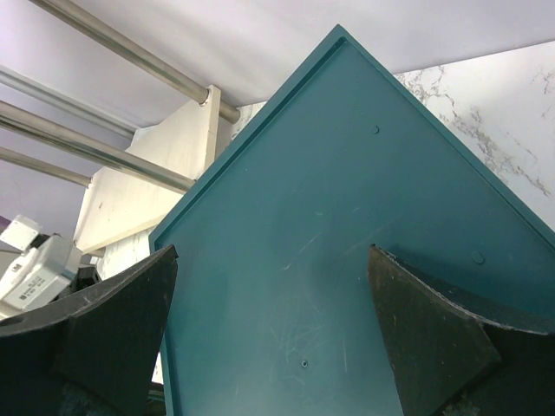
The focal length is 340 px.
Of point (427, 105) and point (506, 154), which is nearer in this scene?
point (506, 154)

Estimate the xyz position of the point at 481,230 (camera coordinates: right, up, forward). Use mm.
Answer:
(78, -8, 128)

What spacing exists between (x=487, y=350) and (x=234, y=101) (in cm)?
55.1

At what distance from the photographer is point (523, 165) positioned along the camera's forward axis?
26.5 cm

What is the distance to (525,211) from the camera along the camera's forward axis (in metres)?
0.118

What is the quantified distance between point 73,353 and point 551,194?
306mm

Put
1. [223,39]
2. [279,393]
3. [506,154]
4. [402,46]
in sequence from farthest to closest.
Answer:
[223,39], [402,46], [506,154], [279,393]

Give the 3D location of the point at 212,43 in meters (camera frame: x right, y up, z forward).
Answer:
(-0.080, 0.208, 0.423)

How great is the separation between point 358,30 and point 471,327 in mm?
333

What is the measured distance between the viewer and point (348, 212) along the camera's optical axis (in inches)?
6.81

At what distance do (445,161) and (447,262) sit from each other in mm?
44

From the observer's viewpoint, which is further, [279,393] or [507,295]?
[279,393]

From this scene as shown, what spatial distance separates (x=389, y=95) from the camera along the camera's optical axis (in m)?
0.176

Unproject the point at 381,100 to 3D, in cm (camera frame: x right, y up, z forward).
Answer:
(5.6, 5.8, 17.9)

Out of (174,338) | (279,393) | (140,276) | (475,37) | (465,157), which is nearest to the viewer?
(140,276)

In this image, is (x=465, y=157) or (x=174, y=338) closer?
(x=465, y=157)

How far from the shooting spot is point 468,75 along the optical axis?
0.317 metres

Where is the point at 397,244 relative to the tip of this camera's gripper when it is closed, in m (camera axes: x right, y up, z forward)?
(0.056, 0.005, 0.001)

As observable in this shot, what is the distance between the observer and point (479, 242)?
12.7 cm

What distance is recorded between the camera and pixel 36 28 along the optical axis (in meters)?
0.504

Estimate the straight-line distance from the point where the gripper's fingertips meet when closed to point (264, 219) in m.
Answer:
0.066

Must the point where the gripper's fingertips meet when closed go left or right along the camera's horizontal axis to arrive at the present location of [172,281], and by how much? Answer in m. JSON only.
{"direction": "left", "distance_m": 0.042}

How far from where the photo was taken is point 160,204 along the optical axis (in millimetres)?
526

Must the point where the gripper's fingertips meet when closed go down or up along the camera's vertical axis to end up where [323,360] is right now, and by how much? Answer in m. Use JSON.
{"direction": "down", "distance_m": 0.050}

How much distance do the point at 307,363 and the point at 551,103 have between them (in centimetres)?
27.6

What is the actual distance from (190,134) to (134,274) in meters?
0.450

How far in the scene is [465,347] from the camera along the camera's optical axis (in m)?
0.074
